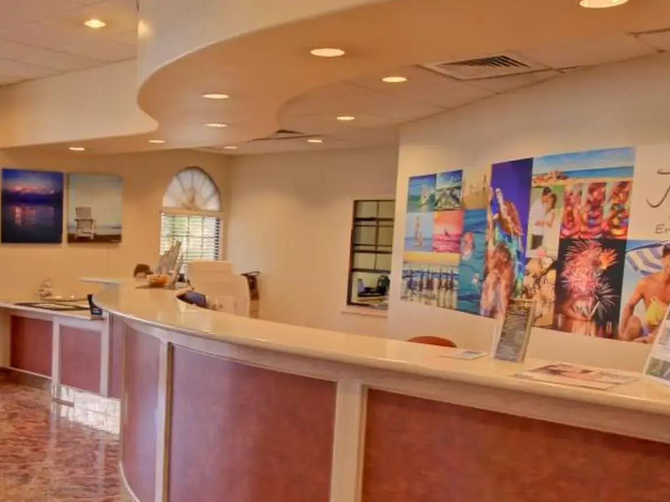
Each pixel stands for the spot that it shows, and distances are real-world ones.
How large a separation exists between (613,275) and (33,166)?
235 inches

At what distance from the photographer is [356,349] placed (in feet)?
11.0

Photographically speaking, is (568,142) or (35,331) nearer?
(568,142)

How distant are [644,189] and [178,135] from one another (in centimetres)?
360

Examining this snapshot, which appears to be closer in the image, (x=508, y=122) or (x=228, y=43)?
(x=228, y=43)

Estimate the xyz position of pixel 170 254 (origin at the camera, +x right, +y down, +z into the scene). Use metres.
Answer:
(-1.40, 0.03, 7.02)

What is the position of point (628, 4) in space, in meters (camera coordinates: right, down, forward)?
(1.05, -0.90, 3.52)

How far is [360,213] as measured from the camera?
11.3 m

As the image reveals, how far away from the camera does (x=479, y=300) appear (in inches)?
318

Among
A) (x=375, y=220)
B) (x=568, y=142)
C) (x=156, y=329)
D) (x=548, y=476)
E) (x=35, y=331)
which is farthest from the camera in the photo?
(x=375, y=220)

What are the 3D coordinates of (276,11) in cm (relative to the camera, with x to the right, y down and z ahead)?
(-27, -99, 370)

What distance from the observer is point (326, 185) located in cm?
1167

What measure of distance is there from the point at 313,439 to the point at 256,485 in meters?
0.40

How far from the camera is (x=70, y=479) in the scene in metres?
5.40

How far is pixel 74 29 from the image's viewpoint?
638 cm

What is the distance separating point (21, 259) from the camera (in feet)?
29.7

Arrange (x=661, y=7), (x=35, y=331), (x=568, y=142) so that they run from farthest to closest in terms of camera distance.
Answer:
1. (x=35, y=331)
2. (x=568, y=142)
3. (x=661, y=7)

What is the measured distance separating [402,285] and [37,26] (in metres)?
4.59

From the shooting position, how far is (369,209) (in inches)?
444

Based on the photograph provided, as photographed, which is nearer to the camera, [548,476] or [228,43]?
[548,476]

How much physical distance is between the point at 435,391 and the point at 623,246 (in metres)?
3.79

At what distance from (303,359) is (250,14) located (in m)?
1.53

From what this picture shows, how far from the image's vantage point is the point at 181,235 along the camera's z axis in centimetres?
1216
